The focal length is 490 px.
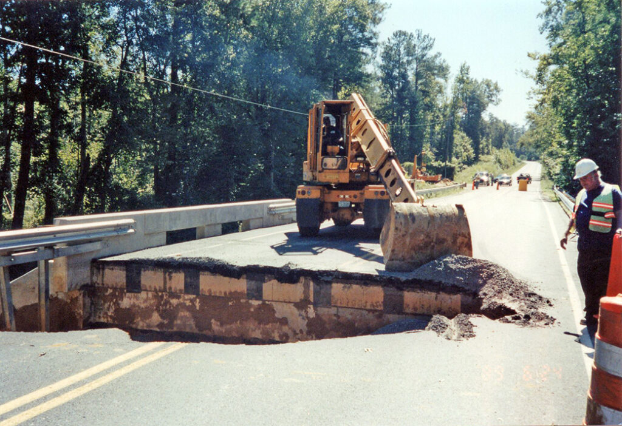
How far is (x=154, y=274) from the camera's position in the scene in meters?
8.29

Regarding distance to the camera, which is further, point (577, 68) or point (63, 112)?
point (577, 68)

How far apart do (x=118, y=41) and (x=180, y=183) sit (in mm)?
8855

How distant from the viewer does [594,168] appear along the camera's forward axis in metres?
5.72

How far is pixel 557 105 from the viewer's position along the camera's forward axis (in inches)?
1543

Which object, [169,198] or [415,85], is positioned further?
[415,85]

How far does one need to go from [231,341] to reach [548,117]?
182ft

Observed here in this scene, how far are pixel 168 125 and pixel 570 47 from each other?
28116 mm

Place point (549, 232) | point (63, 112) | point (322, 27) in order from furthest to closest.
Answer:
point (322, 27) → point (63, 112) → point (549, 232)

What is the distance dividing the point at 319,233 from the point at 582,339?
894cm

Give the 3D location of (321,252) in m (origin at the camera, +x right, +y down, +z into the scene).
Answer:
(0.21, 0.79, 9.80)

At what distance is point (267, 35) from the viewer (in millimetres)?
37188

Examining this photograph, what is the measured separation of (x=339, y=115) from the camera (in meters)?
13.0

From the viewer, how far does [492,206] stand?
2681 cm

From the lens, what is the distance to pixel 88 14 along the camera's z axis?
2552 centimetres

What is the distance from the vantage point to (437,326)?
236 inches

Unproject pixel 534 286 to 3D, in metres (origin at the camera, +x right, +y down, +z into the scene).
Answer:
(3.47, 1.14, 7.62)

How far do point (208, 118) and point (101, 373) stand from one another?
28.9 m

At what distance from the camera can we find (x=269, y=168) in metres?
37.2

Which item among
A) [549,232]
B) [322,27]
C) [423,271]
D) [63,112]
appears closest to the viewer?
[423,271]

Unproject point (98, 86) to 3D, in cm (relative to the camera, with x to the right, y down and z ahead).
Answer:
(-1143, -682, 2650)

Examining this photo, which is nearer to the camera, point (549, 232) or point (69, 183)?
point (549, 232)

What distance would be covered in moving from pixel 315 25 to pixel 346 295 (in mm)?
41740
